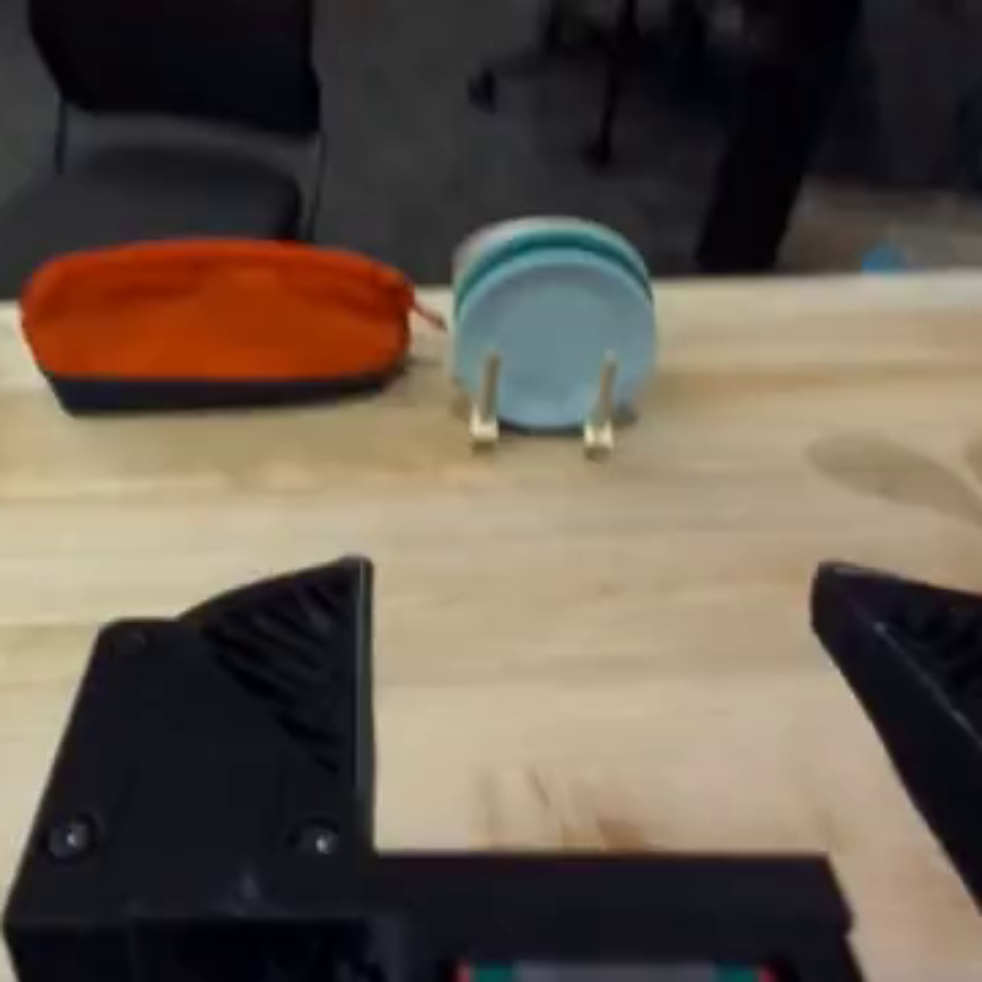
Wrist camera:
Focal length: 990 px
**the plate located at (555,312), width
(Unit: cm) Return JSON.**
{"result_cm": 11.2}

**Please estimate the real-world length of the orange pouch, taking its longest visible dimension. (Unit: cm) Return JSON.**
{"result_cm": 23.3}

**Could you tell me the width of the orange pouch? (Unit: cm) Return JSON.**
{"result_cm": 10.2}

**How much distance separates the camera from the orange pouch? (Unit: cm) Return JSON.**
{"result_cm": 59.7}

